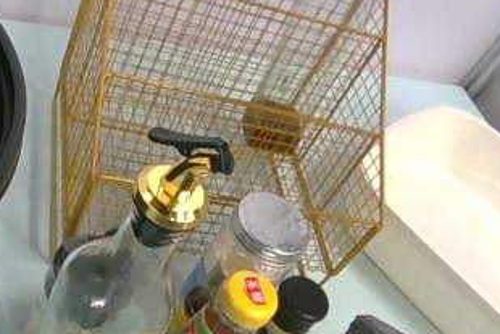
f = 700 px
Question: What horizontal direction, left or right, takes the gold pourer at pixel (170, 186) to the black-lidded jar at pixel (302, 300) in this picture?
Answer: right

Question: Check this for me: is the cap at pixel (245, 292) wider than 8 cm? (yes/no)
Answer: no

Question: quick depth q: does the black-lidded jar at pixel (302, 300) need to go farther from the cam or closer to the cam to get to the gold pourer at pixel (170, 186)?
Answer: closer

